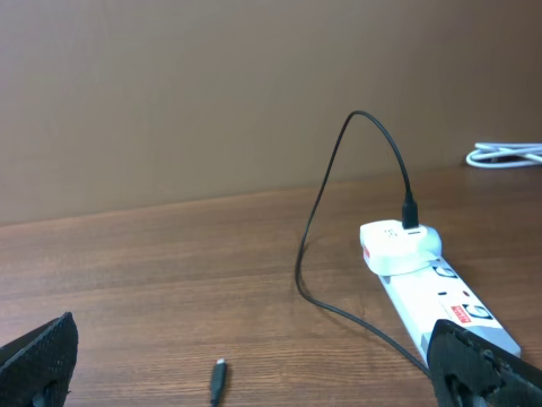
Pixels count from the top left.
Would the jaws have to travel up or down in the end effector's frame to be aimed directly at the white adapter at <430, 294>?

down

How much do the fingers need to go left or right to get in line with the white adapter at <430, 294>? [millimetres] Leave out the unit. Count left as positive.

-153

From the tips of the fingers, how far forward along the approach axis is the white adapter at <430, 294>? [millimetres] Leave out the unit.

183

